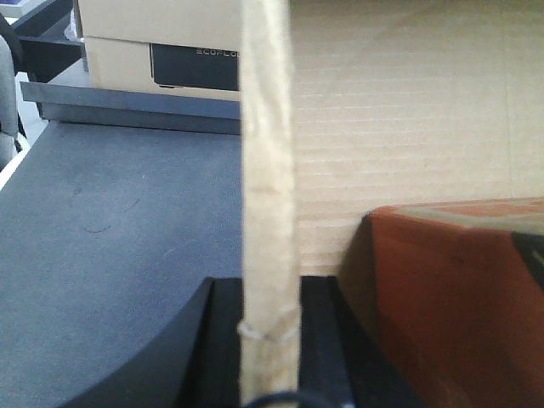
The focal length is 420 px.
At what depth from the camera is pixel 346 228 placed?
0.235 m

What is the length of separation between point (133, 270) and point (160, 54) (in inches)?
16.34

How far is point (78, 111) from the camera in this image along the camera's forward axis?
83.4 cm

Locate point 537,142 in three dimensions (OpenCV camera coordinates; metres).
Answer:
(0.169, -0.026, 0.258)

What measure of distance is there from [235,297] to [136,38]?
0.764 metres

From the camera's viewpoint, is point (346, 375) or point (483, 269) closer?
point (346, 375)

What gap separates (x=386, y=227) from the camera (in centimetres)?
20.3

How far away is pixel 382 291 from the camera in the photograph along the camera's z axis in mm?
214

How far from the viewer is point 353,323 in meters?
0.083

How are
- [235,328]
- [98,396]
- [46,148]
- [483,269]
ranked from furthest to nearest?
[46,148]
[483,269]
[235,328]
[98,396]

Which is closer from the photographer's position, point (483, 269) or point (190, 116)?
point (483, 269)

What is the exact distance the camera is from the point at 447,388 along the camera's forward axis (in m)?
0.164

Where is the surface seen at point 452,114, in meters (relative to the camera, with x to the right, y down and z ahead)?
(0.113, -0.042, 0.251)

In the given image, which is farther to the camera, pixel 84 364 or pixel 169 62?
pixel 169 62

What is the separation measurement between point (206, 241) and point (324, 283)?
21.55 inches

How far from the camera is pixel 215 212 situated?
0.686 metres

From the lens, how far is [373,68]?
24.2 cm

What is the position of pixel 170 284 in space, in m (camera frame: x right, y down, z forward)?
(-0.123, 0.132, 0.561)

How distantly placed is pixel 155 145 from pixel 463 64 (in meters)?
0.646

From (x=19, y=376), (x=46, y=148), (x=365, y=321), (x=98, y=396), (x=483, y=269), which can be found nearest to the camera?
(x=98, y=396)

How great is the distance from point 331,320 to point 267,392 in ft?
0.076

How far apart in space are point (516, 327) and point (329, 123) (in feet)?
0.473

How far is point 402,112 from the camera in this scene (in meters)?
0.246
